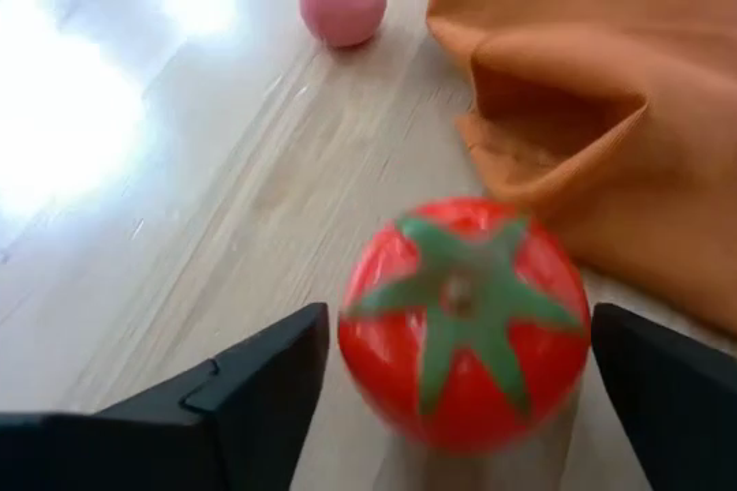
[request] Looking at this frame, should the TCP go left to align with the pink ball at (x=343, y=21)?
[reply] Yes
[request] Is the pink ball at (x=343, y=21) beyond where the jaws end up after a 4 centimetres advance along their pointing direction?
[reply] Yes
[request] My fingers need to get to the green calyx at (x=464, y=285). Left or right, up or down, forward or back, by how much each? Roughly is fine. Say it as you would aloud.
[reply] Left zero centimetres, up two centimetres, back two centimetres
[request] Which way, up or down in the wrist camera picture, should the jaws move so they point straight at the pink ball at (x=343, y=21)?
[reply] Up
